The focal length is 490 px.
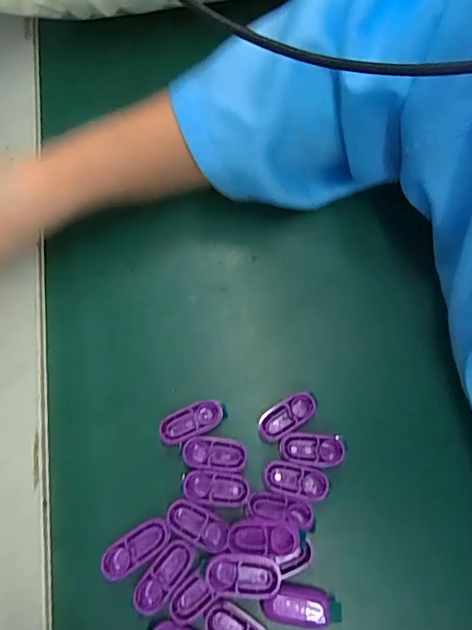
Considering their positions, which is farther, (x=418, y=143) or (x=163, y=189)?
(x=163, y=189)

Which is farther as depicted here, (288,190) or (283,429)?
(288,190)

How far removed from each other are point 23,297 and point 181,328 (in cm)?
9.1

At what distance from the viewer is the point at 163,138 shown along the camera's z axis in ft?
0.93

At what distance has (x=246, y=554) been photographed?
249mm

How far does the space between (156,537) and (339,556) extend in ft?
0.32

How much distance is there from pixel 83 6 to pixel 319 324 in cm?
28.6

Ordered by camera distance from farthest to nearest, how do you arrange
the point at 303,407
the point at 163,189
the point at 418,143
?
1. the point at 163,189
2. the point at 303,407
3. the point at 418,143

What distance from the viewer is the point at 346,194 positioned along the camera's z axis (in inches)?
12.87

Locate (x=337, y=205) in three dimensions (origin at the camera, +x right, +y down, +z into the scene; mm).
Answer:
(69, -74, 317)

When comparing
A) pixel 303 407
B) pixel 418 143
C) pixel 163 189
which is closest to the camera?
pixel 418 143

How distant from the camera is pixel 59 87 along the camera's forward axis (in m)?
0.39

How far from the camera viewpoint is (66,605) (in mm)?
261

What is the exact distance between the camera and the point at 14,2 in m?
0.32

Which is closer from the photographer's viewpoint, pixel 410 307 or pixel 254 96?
pixel 254 96

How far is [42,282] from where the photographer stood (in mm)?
290

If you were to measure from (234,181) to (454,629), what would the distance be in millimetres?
264

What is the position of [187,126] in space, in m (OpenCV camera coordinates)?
(-0.028, -0.111, 0.278)

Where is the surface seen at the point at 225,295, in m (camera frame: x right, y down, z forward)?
(-0.006, -0.014, 0.311)

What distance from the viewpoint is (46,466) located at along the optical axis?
279mm

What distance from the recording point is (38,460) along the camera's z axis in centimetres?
27.9

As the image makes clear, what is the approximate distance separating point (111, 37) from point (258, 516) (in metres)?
0.36

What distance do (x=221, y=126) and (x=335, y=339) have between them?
0.15 metres
